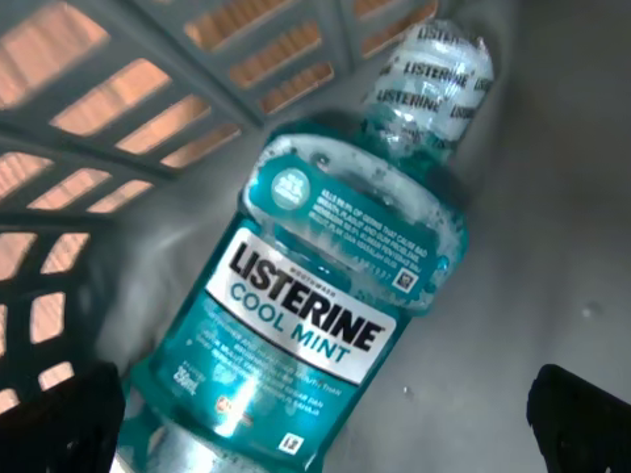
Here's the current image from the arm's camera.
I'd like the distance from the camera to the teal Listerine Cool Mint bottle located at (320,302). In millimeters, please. 127 mm
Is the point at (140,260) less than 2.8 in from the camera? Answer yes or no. no
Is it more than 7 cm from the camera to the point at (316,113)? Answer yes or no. yes
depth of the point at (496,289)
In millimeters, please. 156 mm
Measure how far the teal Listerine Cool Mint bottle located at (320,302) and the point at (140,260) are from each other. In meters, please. 0.082 m
